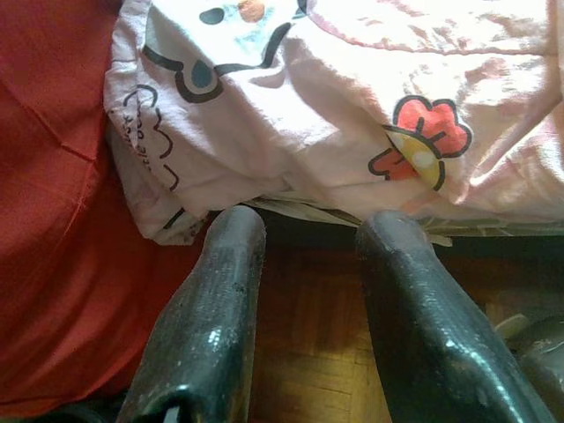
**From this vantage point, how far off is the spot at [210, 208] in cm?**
approx. 34 cm

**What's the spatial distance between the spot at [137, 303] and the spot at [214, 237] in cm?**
approx. 42 cm

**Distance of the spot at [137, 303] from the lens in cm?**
approx. 44 cm

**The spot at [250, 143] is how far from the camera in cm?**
approx. 27 cm

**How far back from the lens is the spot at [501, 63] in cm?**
approx. 20 cm

